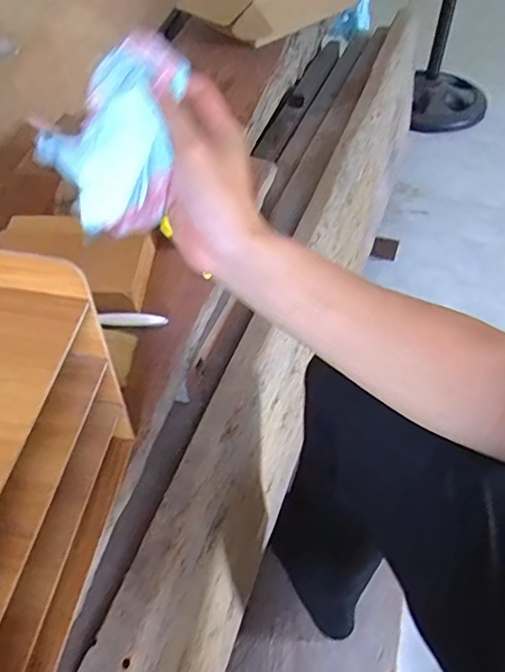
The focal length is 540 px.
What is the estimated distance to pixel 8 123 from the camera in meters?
0.861

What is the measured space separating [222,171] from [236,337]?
0.318 meters

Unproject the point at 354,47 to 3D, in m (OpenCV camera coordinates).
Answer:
(0.264, -0.746, 1.395)

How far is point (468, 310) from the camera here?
1.257 metres

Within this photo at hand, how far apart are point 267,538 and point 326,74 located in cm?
97.8

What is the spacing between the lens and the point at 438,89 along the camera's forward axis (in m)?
1.627

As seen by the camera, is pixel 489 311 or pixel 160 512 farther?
pixel 489 311

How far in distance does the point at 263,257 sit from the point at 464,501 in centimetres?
25.7

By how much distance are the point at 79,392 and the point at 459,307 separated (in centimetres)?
107.6

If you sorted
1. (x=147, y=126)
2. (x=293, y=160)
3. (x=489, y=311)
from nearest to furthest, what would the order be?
(x=147, y=126)
(x=293, y=160)
(x=489, y=311)

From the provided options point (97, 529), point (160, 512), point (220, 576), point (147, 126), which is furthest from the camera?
point (220, 576)

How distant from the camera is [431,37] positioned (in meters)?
1.744

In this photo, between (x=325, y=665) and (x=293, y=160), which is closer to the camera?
(x=325, y=665)

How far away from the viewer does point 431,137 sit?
5.306 ft

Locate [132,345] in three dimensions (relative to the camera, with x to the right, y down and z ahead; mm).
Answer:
(-124, 10, 558)

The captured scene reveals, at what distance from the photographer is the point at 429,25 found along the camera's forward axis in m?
1.718

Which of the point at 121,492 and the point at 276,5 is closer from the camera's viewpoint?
the point at 121,492

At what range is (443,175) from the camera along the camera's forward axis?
148.5 cm

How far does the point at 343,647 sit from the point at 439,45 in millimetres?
1735

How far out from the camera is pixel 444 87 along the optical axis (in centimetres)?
162.9

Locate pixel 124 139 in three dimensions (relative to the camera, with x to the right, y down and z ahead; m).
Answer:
(-0.084, -0.130, 0.356)

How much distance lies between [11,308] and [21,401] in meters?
0.071

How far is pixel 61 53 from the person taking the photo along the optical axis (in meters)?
0.957
